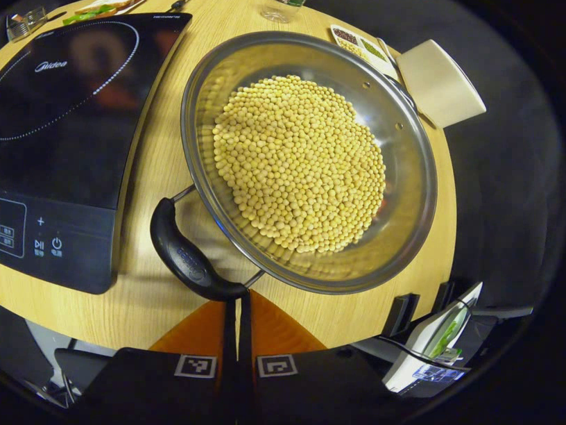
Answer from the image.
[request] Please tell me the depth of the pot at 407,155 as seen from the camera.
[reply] 246 millimeters.
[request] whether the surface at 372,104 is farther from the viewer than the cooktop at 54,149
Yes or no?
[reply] Yes.
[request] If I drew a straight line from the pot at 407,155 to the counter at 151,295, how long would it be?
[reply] 332 millimeters.
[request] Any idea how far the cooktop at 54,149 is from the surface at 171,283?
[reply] 162 millimeters.
